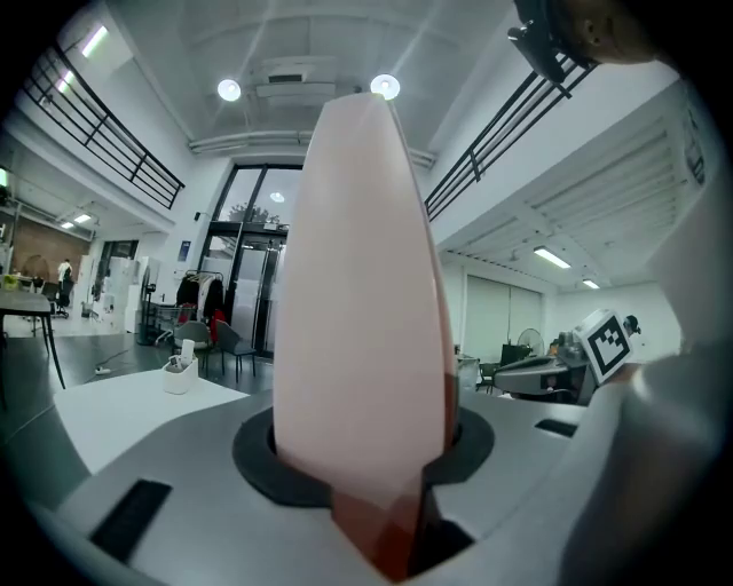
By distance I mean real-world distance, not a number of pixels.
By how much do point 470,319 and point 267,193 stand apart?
5384 mm

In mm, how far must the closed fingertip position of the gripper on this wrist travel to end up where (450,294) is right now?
3679

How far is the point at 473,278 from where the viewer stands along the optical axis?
3.54m

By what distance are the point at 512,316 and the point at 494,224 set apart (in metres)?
2.97

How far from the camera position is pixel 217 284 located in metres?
2.64

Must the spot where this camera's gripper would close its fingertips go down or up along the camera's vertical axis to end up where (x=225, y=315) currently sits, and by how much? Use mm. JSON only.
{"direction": "down", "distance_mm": 409}

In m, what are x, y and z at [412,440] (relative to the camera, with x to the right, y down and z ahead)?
(0.019, 0.053, 0.050)

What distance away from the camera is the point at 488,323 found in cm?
346.6

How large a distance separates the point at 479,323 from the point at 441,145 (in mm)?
4061

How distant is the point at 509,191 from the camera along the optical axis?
1.22 meters

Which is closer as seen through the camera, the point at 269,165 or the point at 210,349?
the point at 210,349

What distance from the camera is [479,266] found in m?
3.47

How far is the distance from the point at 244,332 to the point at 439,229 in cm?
402.7

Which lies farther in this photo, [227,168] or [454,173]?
[227,168]

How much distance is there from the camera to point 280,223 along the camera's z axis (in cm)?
327.6

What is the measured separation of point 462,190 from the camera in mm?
2197

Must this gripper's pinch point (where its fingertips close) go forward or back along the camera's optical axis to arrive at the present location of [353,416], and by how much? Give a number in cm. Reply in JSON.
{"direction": "back", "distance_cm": 5.8}

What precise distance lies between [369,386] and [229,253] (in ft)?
13.88

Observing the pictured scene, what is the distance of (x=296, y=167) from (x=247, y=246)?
7.432ft

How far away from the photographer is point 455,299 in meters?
3.31

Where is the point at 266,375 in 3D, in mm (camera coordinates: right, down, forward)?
(-1447, 1275, 2284)

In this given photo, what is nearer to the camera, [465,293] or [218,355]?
[218,355]

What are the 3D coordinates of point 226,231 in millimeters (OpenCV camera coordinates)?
(-2961, -1336, 3099)

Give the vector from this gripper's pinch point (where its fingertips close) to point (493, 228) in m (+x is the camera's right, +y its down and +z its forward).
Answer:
(1.968, -1.021, 2.026)

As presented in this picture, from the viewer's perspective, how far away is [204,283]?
2474mm
